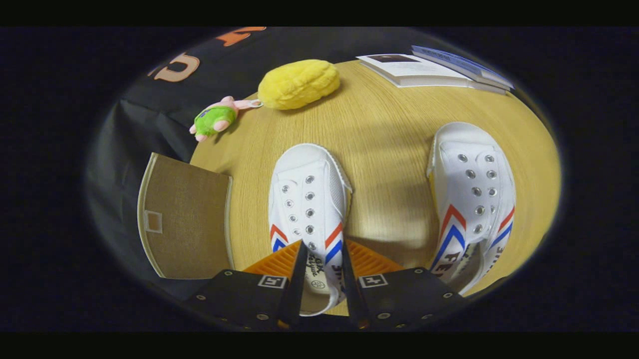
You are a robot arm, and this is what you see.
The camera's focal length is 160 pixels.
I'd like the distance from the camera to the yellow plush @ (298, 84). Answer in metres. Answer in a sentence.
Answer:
The camera sees the yellow plush @ (298, 84) at a depth of 0.219m.
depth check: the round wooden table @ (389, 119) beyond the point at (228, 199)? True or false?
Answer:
False
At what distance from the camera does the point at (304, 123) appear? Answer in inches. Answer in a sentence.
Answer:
The z-distance from the camera to the point at (304, 123) is 10.5in.
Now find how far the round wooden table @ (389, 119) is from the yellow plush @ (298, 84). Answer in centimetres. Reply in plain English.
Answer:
Straight-line distance, the yellow plush @ (298, 84) to the round wooden table @ (389, 119): 16.2cm.
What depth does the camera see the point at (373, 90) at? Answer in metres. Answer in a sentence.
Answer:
The camera sees the point at (373, 90) at a depth of 0.231m.
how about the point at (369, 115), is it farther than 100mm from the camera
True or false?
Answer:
True
